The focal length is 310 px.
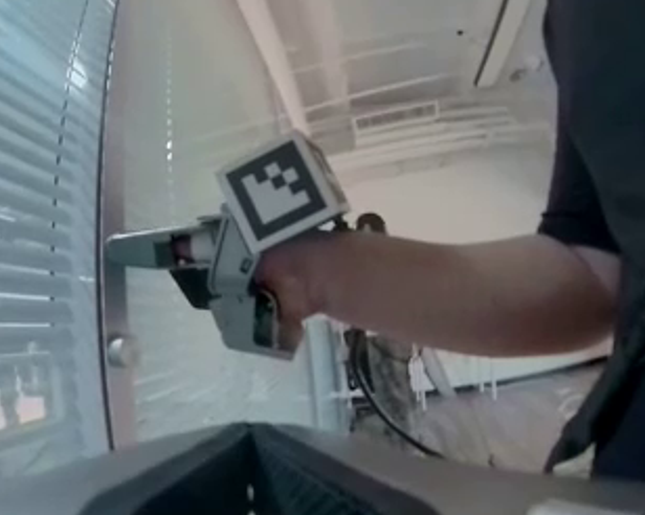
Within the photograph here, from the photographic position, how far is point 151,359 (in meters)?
0.30

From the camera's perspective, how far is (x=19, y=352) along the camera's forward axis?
0.504ft

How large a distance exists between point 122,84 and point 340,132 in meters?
3.27

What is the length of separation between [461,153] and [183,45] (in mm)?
3646

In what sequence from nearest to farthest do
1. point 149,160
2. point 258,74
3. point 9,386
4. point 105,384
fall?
point 9,386, point 105,384, point 149,160, point 258,74

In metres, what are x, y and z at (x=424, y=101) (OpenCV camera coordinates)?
(1.094, -1.581, 3.172)

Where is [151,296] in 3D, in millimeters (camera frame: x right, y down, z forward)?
(-195, 45, 327)

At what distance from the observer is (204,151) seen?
0.55 metres

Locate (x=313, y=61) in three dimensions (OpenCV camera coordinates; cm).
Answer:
(-1.0, -178.3, 269.0)

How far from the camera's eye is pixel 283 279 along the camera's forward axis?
22.3cm

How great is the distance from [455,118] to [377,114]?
0.77 metres

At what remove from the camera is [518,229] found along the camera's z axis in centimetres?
327.6

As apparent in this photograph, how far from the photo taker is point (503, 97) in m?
3.10

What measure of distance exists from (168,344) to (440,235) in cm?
336.4

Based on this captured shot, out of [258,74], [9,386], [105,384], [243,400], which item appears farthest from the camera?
[258,74]

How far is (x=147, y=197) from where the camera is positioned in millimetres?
351

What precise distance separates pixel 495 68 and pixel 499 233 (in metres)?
1.66

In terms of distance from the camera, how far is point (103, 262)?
0.23 metres

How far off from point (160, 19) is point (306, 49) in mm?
2537

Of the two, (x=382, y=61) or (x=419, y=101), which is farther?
(x=419, y=101)

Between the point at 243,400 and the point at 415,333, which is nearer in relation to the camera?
the point at 415,333

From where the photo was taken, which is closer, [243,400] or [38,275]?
[38,275]

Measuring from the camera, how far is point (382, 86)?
3079 millimetres
